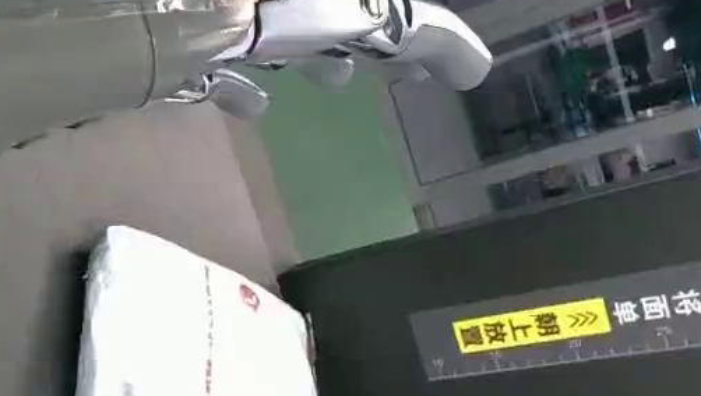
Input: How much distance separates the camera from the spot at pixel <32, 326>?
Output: 0.256 m
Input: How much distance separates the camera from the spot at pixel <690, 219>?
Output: 0.320 m
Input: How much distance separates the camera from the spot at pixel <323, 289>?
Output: 0.426 m
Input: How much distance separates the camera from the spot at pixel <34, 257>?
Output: 0.267 m
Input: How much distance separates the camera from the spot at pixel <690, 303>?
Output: 0.326 m
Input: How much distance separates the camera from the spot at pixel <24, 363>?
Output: 0.247 m
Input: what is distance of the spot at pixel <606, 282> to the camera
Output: 0.343 m
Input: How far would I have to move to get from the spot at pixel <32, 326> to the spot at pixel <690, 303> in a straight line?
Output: 0.333 m
